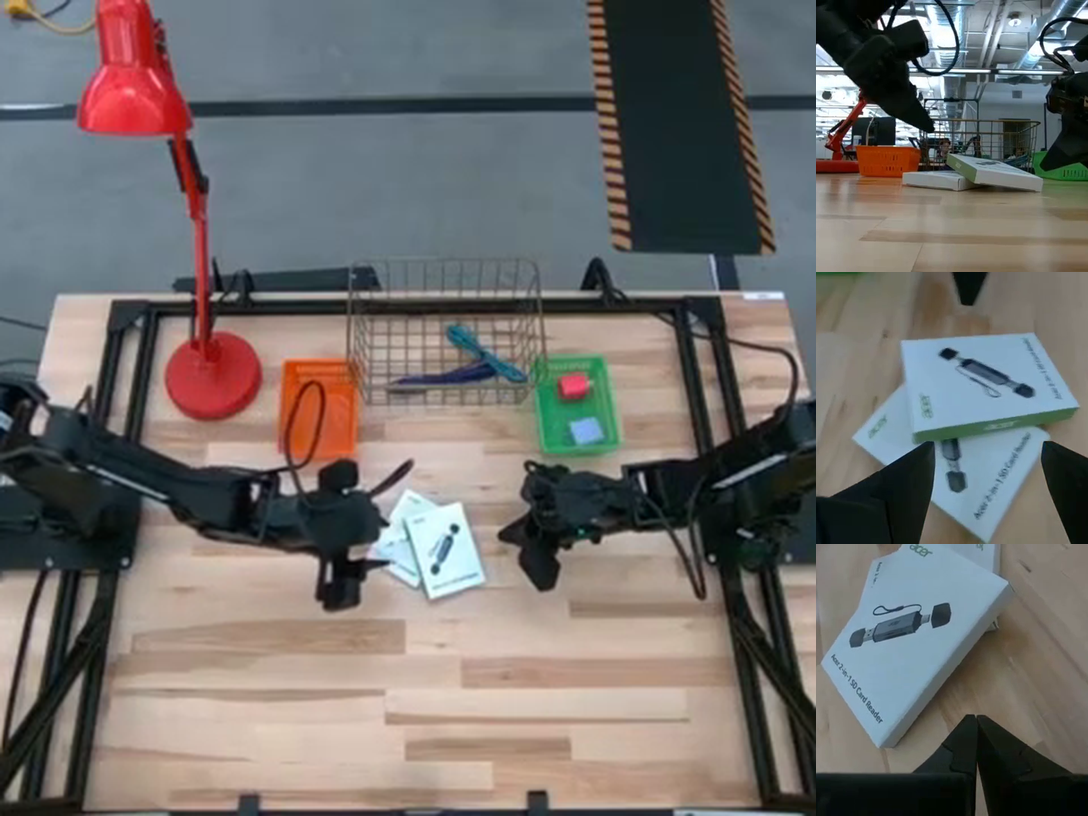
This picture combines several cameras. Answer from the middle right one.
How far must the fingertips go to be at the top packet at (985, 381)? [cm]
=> 7.5
